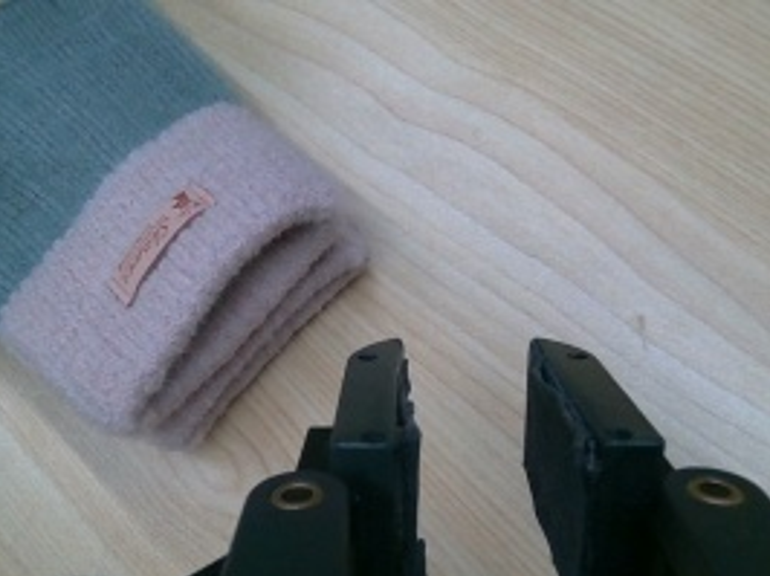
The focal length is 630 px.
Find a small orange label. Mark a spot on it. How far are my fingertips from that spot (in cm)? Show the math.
Where the fingertips would meet: at (462, 383), depth ≈ 11.2 cm
Small orange label: at (189, 201), depth ≈ 14.7 cm
Forward = object depth − fingertip depth = 14.7 − 11.2 = 3.5 cm
Right of the fingertips ≈ -6.1 cm
Down from the fingertips ≈ -4.1 cm
Total distance = √(forward² + right² + down²) = √(3.5² + (-6.1)² + (-4.1)²) = 8.1 cm
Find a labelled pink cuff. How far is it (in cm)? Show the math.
Position in the image: (250, 250)
Edges: (67, 396), (300, 155)
Span in pixels = √((300 − 67)² + (396 − 155)²) = 335 px
True span ≈ 7.8 cm
Distance = focal length × true span / span in pixels = 630 × 7.8 / 335 = 14.7 cm
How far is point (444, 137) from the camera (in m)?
0.193
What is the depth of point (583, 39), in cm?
20.0
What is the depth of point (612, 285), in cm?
17.4
